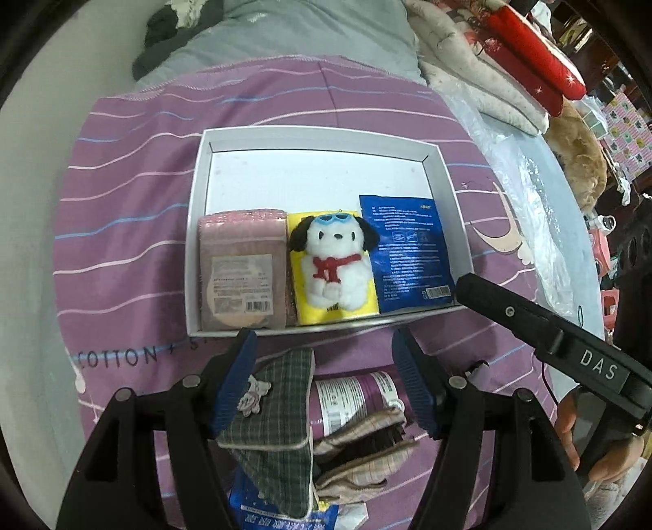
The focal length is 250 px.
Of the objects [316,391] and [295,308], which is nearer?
[316,391]

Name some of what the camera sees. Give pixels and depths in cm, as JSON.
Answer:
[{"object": "white cardboard tray", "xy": [192, 228], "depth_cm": 18.4}, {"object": "green plaid fabric pouch", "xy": [277, 428], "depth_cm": 13.5}]

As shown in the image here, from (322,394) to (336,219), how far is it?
0.134 metres

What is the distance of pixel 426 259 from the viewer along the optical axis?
252mm

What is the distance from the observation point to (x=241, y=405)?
151 millimetres

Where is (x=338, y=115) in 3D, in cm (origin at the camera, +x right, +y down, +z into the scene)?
(1.8, -17.7, 25.1)

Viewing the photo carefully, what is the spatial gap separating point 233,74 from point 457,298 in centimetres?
35.4

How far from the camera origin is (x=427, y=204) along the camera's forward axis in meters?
0.271

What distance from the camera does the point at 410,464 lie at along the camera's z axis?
179 mm

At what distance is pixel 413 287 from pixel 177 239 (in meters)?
0.228

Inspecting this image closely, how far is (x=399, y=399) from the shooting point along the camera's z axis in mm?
171

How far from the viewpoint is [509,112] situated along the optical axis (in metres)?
0.531

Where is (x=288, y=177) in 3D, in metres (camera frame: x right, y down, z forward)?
(-0.036, -0.095, 0.246)

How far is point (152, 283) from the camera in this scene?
0.561 feet

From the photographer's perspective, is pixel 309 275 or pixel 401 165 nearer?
pixel 309 275

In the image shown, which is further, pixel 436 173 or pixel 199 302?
pixel 436 173

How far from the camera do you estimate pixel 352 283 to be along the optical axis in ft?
0.597

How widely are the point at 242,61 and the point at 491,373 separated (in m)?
0.531
